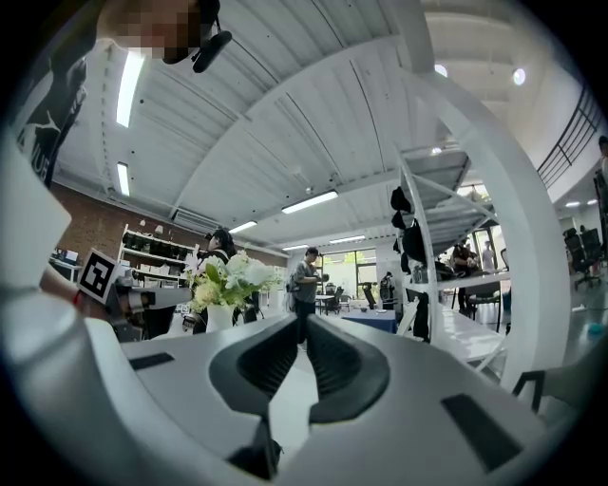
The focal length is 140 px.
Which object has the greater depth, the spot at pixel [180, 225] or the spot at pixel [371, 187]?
spot at pixel [180, 225]
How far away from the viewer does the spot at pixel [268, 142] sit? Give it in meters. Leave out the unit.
1.76
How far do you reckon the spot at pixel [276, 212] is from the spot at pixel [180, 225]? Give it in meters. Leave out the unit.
3.53
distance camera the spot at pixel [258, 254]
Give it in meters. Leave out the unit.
5.30
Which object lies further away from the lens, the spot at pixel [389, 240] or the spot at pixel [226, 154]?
spot at pixel [389, 240]
